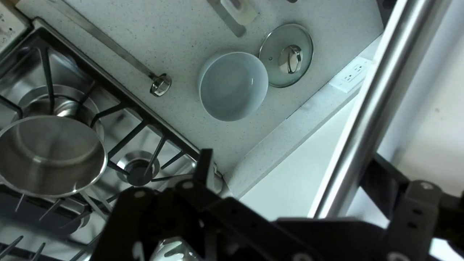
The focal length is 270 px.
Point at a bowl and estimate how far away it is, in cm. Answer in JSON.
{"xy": [232, 79], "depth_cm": 67.9}
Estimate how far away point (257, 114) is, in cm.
77.5
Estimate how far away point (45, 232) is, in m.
0.665
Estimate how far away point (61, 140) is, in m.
0.547
